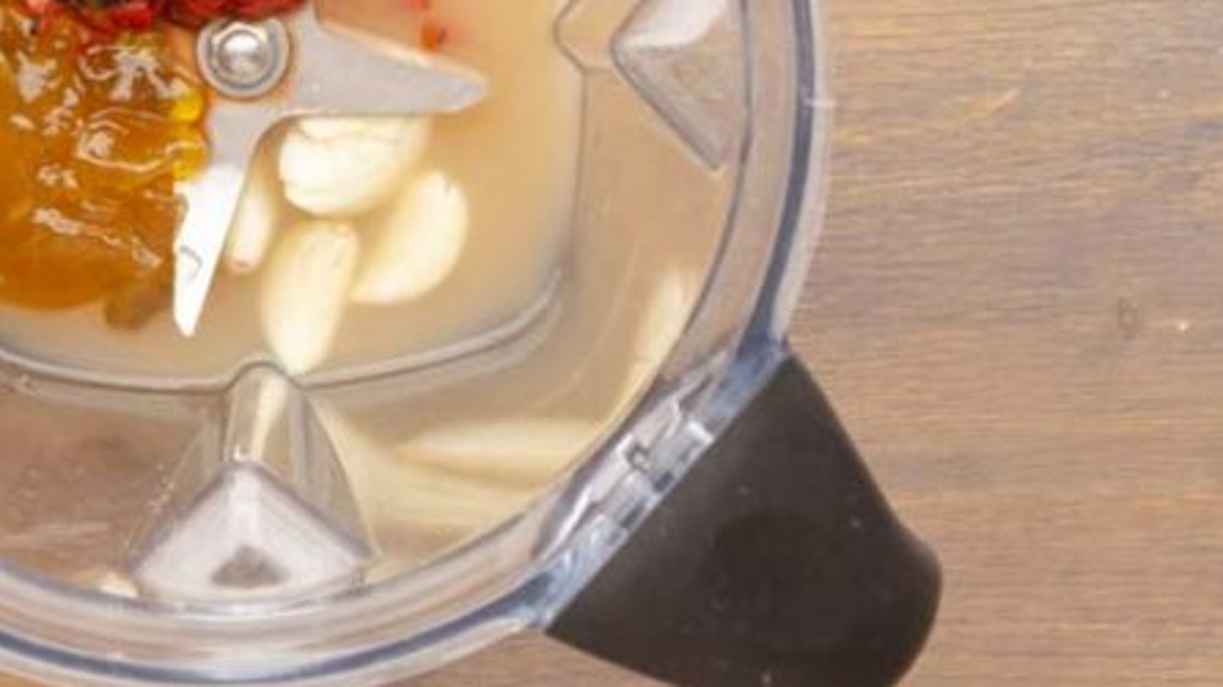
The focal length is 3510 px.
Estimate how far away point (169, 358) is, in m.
0.576
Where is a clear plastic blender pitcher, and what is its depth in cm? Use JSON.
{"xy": [240, 460], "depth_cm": 56.7}
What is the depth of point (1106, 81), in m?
0.615
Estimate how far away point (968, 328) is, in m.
0.614
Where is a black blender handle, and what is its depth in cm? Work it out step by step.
Location: (768, 575)
Endpoints: (606, 660), (886, 507)
Apparent size = √((886 − 606)² + (660 − 507)²) = 319 px
True size ≈ 4.6 cm
Distance from the camera = focal length × true size / apparent size = 3510 × 4.6 / 319 = 50.6 cm
